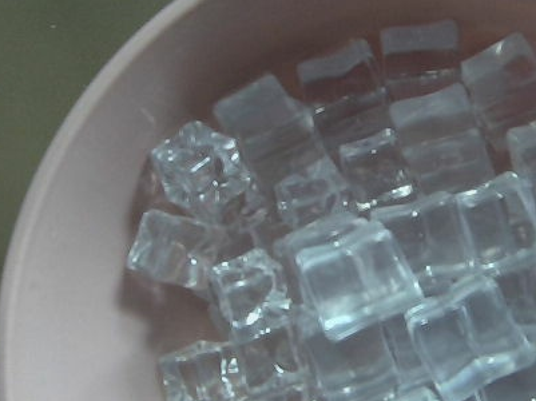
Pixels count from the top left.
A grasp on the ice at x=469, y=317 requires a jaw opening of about 2.7 centimetres.
